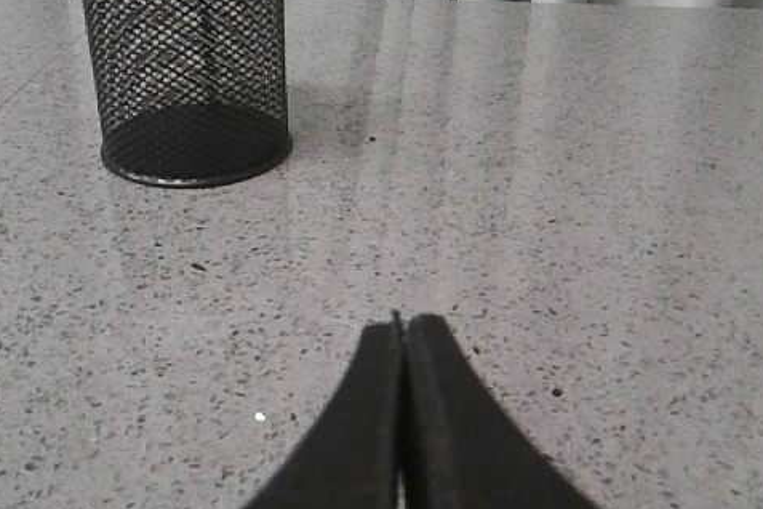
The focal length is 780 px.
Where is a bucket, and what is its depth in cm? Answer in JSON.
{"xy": [191, 42], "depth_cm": 29.1}
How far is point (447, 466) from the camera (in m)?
0.075
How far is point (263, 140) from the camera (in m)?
0.326
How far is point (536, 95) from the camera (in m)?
0.423
